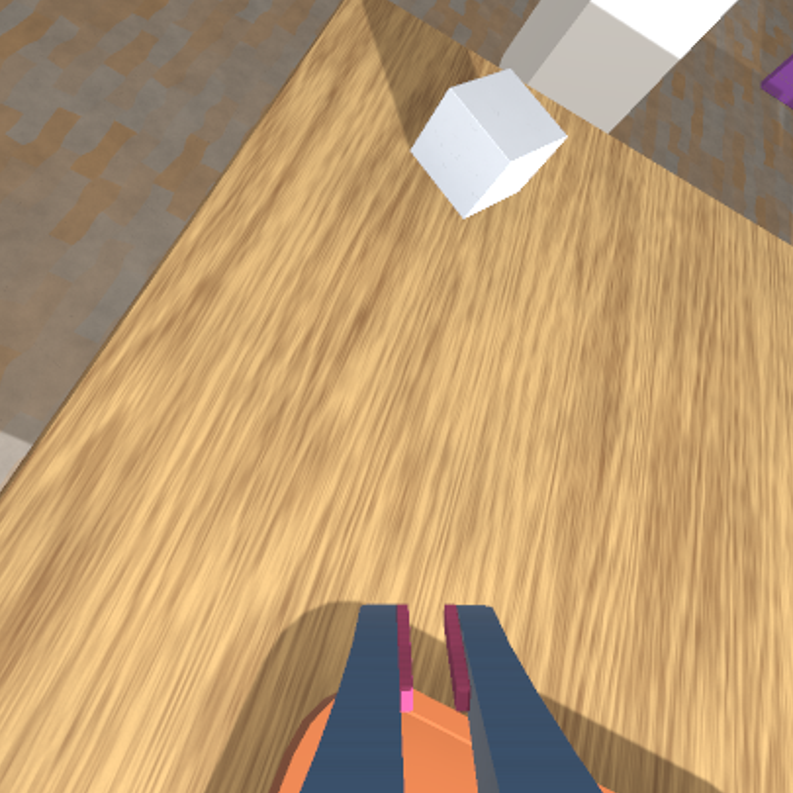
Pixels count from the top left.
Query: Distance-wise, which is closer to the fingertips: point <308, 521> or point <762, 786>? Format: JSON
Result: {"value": "point <308, 521>"}
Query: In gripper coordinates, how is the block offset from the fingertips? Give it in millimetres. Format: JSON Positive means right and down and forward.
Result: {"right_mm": 44, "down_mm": -106, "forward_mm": 224}
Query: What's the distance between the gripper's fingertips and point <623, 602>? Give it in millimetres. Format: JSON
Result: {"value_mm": 207}
